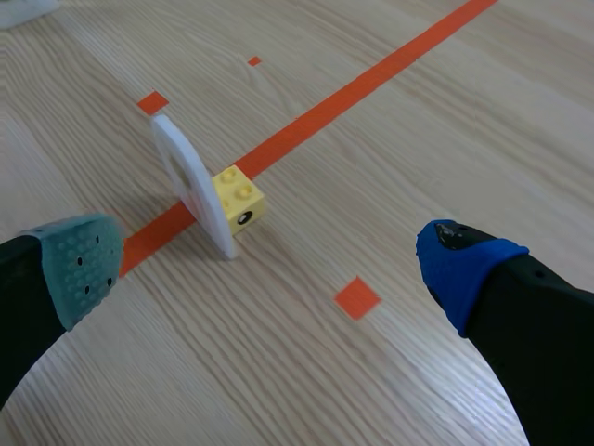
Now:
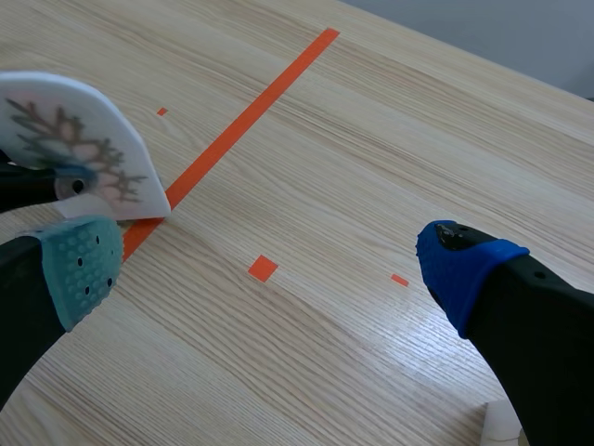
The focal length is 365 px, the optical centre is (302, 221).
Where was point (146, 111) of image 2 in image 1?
[234, 58]
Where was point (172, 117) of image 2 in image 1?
[265, 69]
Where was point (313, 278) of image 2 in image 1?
[434, 332]
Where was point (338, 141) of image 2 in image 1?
[490, 134]
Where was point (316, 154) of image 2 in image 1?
[456, 147]
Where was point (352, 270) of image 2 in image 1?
hidden
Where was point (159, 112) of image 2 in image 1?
[250, 62]
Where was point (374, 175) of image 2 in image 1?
[543, 191]
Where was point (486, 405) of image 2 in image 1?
out of view
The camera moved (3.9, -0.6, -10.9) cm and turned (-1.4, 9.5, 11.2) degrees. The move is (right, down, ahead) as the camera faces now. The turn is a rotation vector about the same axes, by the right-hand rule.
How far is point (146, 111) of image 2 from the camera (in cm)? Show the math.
Match in image 1: (234, 58)
Lens distortion: small
Corrected for the turn = (234, 58) rotated by (1.4, -9.5, -11.2) degrees = (134, 62)
Disparity in y = 62 − 111 = -49 px
Pixels from centre = 62 − 221 = -159 px
Depth = (focal length × move down − pixels from centre × move ahead) ÷ disparity = (365 × (-0.6) − (-159) × (-10.9)) ÷ (-49) = (-219 − 1733.1) ÷ (-49) = -1952.1 ÷ (-49) = 39.8 cm
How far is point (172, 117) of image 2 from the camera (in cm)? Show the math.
Match in image 1: (265, 69)
Lens distortion: small
Corrected for the turn = (265, 69) rotated by (1.4, -9.5, -11.2) degrees = (170, 69)
Disparity in y = 69 − 117 = -48 px
Pixels from centre = 69 − 221 = -152 px
Depth = (focal length × move down − pixels from centre × move ahead) ÷ disparity = (365 × (-0.6) − (-152) × (-10.9)) ÷ (-48) = (-219 − 1656.8) ÷ (-48) = -1875.8 ÷ (-48) = 39.1 cm
